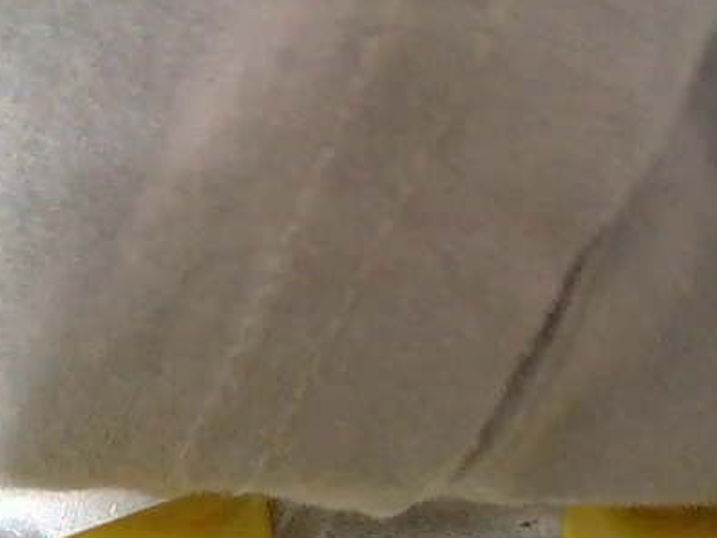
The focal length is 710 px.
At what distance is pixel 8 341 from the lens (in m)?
0.072

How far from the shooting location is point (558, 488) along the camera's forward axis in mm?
70

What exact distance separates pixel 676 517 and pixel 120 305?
62 millimetres

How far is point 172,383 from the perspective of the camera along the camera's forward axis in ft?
0.230

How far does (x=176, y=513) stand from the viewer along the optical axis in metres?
0.082

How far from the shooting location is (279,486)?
0.072 m

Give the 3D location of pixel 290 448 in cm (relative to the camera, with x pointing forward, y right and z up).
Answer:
(7.1, -0.7, -1.8)

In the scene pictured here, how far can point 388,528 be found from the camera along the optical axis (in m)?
0.097

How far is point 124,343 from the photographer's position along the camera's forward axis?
0.070 m

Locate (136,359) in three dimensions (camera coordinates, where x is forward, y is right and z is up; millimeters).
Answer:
(70, -21, -9)

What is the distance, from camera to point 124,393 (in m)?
0.071

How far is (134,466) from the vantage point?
0.236 ft

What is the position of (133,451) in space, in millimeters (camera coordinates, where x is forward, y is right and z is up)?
(71, -22, -18)
